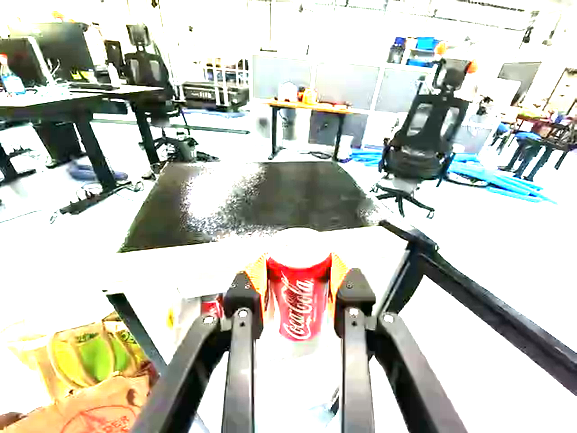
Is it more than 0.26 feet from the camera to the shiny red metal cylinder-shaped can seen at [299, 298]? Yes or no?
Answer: Yes.
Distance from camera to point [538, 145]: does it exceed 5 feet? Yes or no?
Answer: Yes.
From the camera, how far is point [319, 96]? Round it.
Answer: Its depth is about 9 feet.
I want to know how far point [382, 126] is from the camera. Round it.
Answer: The depth is 10 feet.
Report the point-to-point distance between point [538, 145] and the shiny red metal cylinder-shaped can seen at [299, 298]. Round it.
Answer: Around 13 feet.
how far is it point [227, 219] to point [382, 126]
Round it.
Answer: It's about 11 feet.
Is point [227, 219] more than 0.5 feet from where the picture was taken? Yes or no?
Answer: Yes.
